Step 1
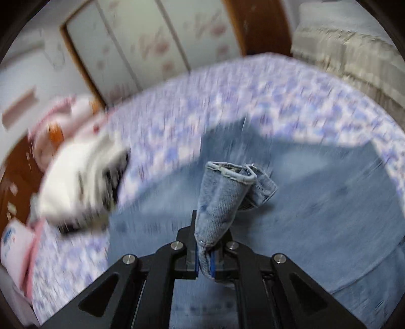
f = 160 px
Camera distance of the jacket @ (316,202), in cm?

19.5

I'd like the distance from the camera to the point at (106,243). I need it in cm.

27.1

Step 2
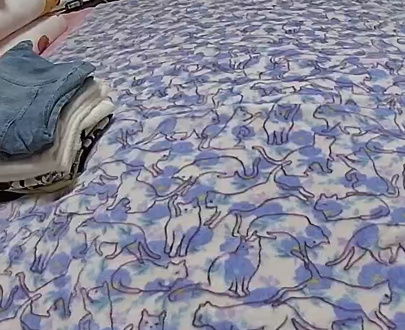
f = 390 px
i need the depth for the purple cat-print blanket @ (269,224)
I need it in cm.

55.7

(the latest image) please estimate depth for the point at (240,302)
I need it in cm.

46.8

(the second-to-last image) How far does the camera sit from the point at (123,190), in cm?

36.9

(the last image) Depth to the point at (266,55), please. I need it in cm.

98.6

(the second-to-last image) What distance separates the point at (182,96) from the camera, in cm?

71.0

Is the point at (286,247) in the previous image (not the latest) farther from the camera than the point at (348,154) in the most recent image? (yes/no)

no

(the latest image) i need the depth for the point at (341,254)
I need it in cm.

49.3

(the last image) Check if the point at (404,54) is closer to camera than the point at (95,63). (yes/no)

yes

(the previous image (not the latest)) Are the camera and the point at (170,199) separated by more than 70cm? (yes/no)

no

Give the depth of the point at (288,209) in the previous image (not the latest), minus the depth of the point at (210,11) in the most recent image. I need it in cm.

-116.5

